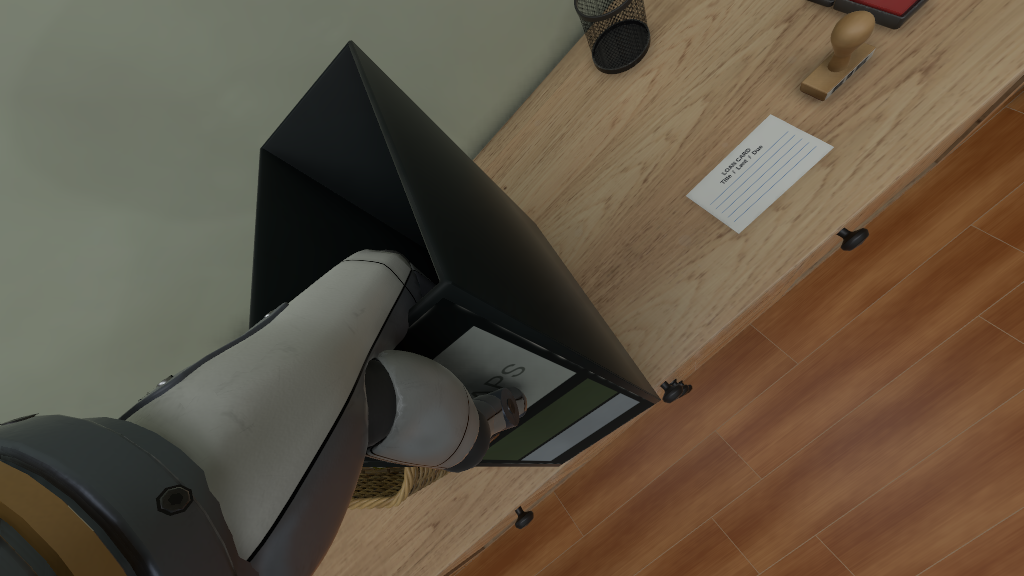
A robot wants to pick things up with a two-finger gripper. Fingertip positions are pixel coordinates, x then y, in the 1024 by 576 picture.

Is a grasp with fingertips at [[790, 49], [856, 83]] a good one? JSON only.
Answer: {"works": false, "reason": "slips"}

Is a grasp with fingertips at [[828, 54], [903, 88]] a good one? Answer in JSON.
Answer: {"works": false, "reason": "finger_hits_object"}

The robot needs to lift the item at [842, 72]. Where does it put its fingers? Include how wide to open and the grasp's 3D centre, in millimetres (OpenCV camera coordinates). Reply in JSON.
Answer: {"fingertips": [[801, 58], [893, 28]], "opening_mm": 72, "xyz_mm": [334, -244, 373]}

